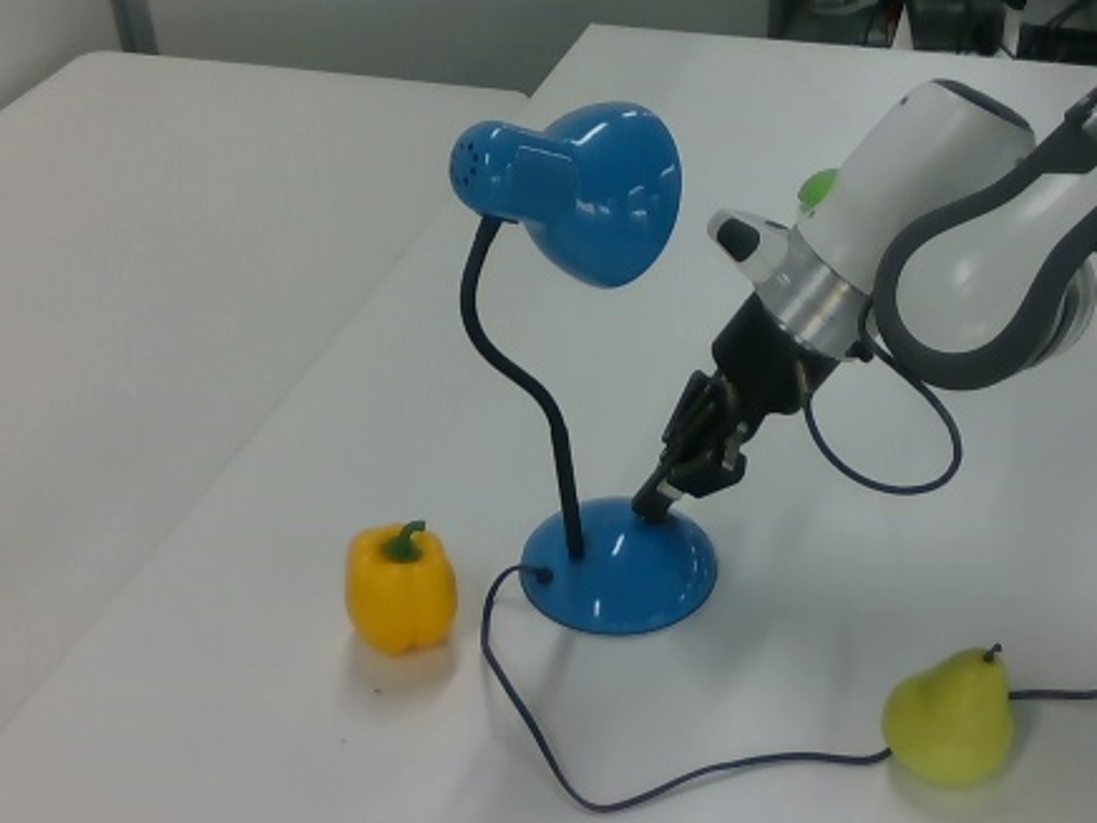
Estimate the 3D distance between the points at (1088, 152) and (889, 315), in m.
0.135
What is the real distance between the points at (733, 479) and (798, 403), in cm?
6.6
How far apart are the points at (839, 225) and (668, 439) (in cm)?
20.9
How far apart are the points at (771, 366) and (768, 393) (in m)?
0.019
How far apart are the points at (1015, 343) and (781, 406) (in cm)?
20.2
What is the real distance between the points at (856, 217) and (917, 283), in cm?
11.4
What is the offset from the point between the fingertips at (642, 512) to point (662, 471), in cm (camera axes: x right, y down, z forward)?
1.3, -2.9, -2.9
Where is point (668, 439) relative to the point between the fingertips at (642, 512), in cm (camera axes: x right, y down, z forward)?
1.7, -5.1, -0.5
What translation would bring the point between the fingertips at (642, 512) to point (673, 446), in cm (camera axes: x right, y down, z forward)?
2.0, -4.6, -2.1
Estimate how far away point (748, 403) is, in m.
0.993
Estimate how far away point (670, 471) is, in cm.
104.5
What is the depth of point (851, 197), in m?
0.937
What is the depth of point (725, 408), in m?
1.012
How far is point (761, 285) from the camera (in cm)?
97.9
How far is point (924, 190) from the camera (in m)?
0.914
